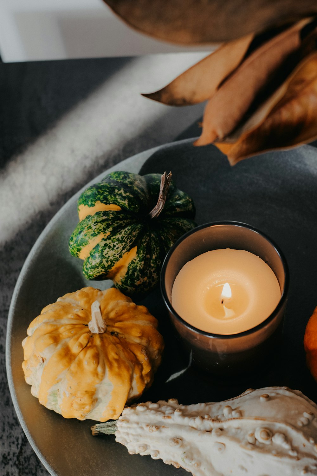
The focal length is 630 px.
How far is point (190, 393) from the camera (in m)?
0.400
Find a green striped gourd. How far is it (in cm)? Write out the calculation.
Position in the image: (130, 228)
Opposite edges: (88, 278), (170, 174)
Apparent size = √((170 - 88)² + (278 - 174)²) = 132 px
Actual size ≈ 9.2 cm
Distance = focal length × actual size / apparent size = 630 × 9.2 / 132 = 43.9 cm
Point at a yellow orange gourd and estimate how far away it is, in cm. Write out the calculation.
Position in the image: (92, 353)
Opposite edges: (30, 384), (156, 321)
Apparent size = √((156 - 30)² + (384 - 321)²) = 141 px
Actual size ≈ 8.7 cm
Distance = focal length × actual size / apparent size = 630 × 8.7 / 141 = 38.9 cm
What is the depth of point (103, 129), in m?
0.570
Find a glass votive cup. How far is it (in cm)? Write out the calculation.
Position in the image: (229, 344)
Opposite edges: (216, 222), (236, 373)
Apparent size = √((236 - 216)² + (373 - 222)²) = 152 px
Actual size ≈ 9.2 cm
Distance = focal length × actual size / apparent size = 630 × 9.2 / 152 = 38.1 cm
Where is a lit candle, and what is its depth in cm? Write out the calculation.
Position in the image: (225, 292)
Opposite edges: (171, 295), (279, 288)
Apparent size = √((279 - 171)² + (295 - 288)²) = 108 px
Actual size ≈ 6.9 cm
Distance = focal length × actual size / apparent size = 630 × 6.9 / 108 = 40.2 cm
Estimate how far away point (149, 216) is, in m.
0.437
